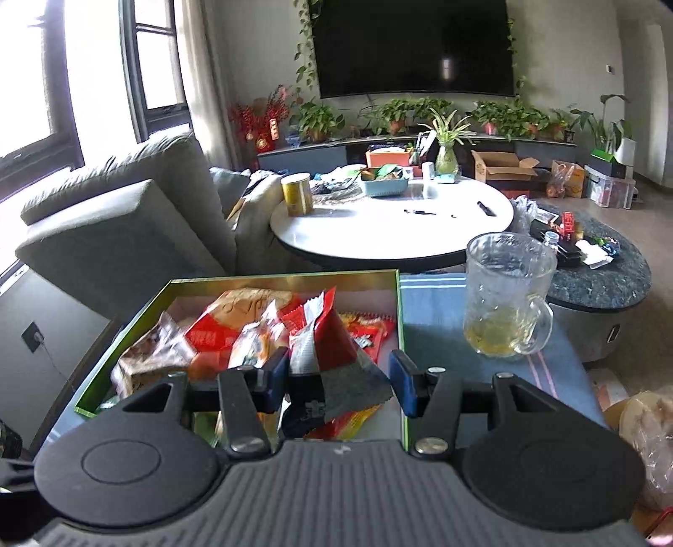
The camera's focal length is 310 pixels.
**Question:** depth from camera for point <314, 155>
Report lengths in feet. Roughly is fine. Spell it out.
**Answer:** Seven feet.

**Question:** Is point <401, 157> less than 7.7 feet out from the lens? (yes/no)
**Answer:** Yes.

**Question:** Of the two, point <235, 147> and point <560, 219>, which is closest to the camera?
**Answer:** Point <560, 219>.

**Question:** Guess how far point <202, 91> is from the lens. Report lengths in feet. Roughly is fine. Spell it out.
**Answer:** Six feet.

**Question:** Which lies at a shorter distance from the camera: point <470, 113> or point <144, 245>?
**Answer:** Point <144, 245>.

